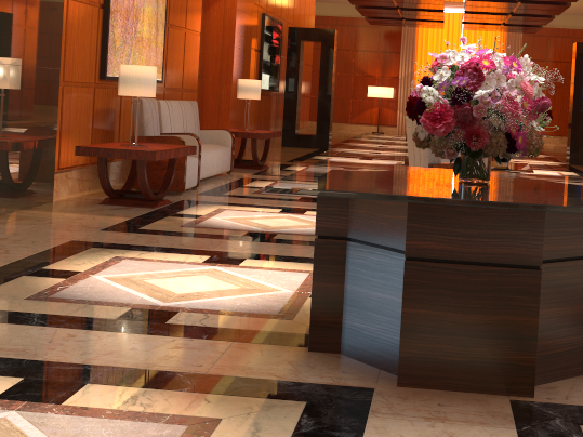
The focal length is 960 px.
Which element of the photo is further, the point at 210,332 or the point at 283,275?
the point at 283,275

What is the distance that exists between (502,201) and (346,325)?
99cm

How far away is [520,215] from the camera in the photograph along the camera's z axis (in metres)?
3.58

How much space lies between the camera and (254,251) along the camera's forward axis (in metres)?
6.68

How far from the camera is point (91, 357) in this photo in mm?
3964

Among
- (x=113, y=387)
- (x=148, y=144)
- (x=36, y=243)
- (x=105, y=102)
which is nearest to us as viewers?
(x=113, y=387)

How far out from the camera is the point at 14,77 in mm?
7777

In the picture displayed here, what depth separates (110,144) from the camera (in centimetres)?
896

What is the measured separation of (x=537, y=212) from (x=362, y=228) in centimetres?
77

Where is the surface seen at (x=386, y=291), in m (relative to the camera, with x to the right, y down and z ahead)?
(0.39, 0.29, 3.90)

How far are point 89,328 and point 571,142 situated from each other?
16131 millimetres

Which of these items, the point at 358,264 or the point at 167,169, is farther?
the point at 167,169

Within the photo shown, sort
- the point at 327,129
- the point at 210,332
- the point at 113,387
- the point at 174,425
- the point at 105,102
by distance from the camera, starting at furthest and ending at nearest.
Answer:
the point at 327,129 > the point at 105,102 > the point at 210,332 > the point at 113,387 > the point at 174,425

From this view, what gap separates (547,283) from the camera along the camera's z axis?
149 inches

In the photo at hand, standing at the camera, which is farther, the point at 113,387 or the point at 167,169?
the point at 167,169

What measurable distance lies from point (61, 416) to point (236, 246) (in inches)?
144

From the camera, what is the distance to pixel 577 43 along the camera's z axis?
61.6 ft

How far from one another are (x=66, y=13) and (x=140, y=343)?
541 cm

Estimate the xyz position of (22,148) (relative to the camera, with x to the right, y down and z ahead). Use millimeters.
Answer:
(-2206, -583, 8058)

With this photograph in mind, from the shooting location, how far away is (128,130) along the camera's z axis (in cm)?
1080

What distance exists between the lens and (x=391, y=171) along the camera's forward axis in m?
4.63

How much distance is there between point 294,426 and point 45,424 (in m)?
0.79

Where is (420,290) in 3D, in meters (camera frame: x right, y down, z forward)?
(0.49, 0.27, 3.67)
